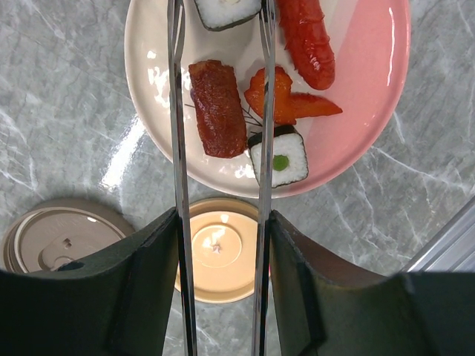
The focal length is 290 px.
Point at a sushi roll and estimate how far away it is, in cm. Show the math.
Position in the image: (220, 15)
Opposite edges: (199, 15), (255, 15)
Span in pixels = 255 - 199 = 56 px
Real span ~ 3.6 cm
Depth = focal length * real span / span in pixels = 290 * 3.6 / 56 = 18.6 cm
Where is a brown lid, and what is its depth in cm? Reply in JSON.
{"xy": [63, 230], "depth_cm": 25.5}
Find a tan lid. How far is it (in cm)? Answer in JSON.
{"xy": [223, 224], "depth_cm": 26.3}
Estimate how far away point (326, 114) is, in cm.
23.1
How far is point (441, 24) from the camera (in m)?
0.224
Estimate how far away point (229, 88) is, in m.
0.204
